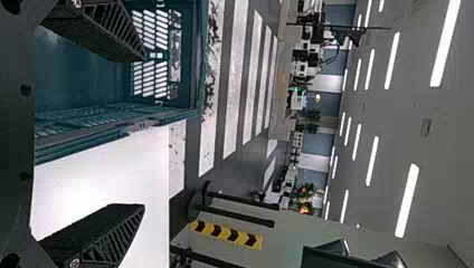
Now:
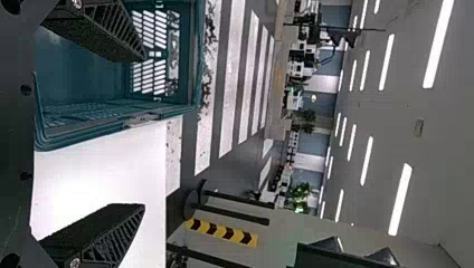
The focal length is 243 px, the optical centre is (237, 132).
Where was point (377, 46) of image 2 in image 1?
[382, 45]
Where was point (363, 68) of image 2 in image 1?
[368, 67]
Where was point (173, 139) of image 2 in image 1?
[177, 140]
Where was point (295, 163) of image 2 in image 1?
[300, 163]
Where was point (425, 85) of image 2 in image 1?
[432, 84]
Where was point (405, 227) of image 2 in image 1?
[412, 228]
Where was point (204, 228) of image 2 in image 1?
[208, 230]
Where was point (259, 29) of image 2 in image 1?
[263, 29]
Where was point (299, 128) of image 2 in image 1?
[303, 128]
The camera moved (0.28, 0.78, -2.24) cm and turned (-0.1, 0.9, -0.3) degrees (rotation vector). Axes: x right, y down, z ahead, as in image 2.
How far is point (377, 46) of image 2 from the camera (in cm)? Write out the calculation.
Same point in image 1: (382, 45)
Lens distortion: small
Corrected for the turn = (382, 45) rotated by (0.1, -0.9, 0.3) degrees = (377, 46)
Disparity in x = 377 − 377 = 0 px, too small to triangulate
Estimated depth ≈ 667.8 cm
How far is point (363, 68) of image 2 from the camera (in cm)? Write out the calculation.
Same point in image 1: (368, 67)
Lens distortion: small
Corrected for the turn = (368, 67) rotated by (0.1, -0.9, 0.3) degrees = (364, 68)
Disparity in x = 364 − 363 = 1 px, too small to triangulate
Estimated depth ≈ 809.6 cm
